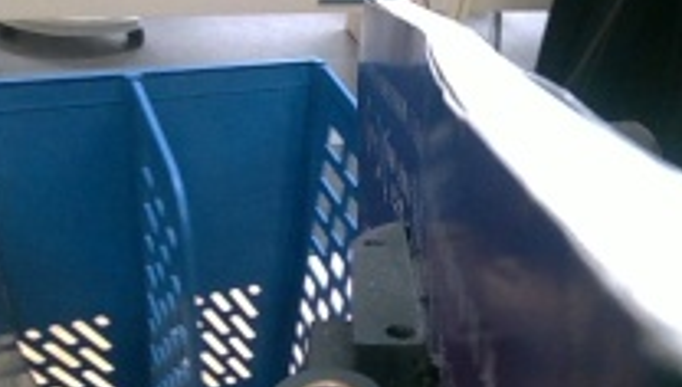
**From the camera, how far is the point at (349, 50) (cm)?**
232 cm

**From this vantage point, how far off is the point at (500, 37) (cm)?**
207 cm

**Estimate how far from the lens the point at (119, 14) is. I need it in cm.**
153 cm

